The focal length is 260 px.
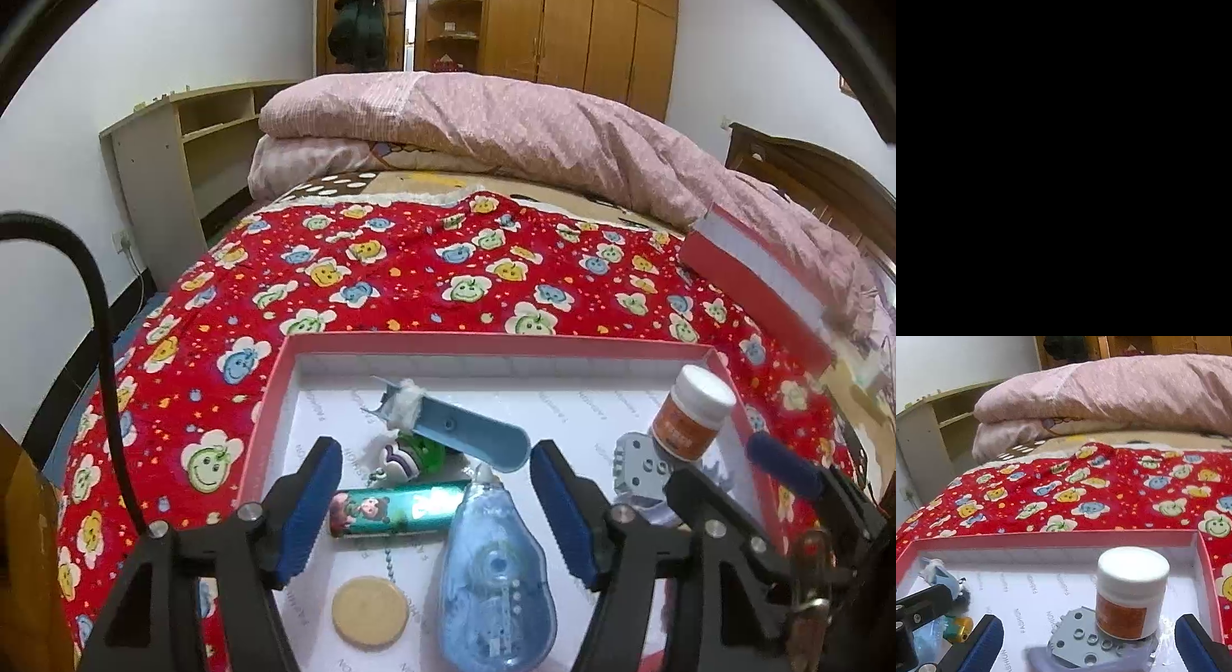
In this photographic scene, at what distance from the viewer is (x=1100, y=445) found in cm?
43.0

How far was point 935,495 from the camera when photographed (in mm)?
1380

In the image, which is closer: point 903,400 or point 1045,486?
point 1045,486

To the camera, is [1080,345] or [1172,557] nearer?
[1172,557]

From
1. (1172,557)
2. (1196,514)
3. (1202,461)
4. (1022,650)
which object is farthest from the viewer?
(1202,461)

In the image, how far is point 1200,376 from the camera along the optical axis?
1.752 feet

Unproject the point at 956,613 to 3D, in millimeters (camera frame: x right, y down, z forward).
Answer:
(-92, 88, 187)

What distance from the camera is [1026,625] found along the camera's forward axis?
16.7 centimetres

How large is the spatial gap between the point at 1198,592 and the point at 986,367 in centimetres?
244.1

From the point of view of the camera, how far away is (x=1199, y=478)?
0.309 meters

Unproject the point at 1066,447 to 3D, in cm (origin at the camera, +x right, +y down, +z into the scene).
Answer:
(0.5, -13.1, 58.0)

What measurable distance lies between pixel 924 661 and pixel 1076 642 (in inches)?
3.94

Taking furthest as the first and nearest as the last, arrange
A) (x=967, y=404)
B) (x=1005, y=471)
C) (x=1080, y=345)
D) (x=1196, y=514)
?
(x=1080, y=345) → (x=967, y=404) → (x=1005, y=471) → (x=1196, y=514)

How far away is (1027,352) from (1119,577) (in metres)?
3.279

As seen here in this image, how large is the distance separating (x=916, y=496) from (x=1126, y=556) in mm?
1595

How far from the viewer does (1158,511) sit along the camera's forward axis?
0.843 feet

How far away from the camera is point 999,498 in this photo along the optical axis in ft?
1.233

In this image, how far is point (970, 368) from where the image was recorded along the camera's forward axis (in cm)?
183.5

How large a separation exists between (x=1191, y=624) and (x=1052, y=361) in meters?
3.502

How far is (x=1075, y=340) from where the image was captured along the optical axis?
8.060ft

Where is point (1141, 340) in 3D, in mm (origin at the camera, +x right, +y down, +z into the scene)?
(810, -1960, 2452)

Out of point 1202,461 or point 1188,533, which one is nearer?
point 1188,533

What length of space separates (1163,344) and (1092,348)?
839 millimetres
